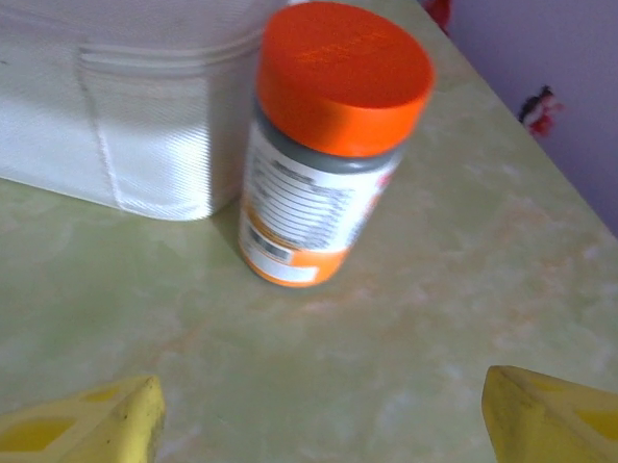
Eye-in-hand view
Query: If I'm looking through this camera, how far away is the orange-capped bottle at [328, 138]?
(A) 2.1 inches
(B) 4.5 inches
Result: (B)
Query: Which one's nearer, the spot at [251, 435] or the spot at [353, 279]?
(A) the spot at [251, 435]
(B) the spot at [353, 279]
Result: (A)
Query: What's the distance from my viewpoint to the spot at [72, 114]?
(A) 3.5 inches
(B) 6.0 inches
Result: (B)
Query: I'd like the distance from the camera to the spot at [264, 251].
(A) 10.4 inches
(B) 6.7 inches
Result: (B)
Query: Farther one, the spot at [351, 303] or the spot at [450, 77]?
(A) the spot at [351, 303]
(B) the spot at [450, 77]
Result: (B)
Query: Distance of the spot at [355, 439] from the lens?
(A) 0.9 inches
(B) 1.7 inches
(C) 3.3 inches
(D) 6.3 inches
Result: (D)
